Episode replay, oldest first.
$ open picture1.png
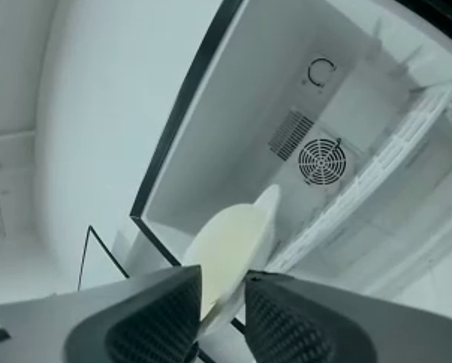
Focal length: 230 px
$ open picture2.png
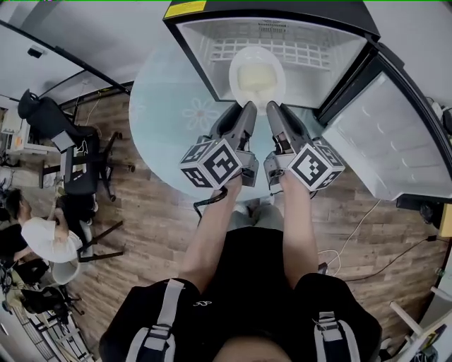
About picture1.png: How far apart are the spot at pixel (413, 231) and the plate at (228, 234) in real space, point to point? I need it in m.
Going straight from the spot at pixel (413, 231) to the plate at (228, 234) covers 0.365 metres.
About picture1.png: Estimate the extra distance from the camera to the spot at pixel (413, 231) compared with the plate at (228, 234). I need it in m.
The spot at pixel (413, 231) sits deeper in the scene than the plate at (228, 234), by 0.167 metres.
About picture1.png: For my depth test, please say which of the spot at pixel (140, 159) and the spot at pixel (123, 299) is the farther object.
Comparing the spot at pixel (123, 299) and the spot at pixel (140, 159), the more distant object is the spot at pixel (140, 159).
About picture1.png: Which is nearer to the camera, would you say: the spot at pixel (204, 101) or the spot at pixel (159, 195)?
In the comparison between the spot at pixel (204, 101) and the spot at pixel (159, 195), the closer to the camera is the spot at pixel (204, 101).
